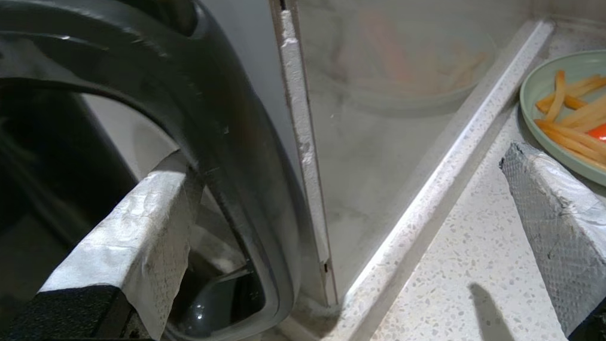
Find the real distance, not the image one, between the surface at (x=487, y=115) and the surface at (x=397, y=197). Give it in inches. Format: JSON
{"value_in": 5.7}

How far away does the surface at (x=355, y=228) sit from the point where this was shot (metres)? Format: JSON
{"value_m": 0.188}

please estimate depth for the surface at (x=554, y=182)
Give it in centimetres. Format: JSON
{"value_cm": 9.9}

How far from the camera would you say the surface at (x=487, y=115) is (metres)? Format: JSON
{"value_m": 0.312}

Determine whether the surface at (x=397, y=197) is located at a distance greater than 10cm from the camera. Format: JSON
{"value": true}

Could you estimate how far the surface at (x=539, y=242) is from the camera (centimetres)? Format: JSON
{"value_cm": 10.1}

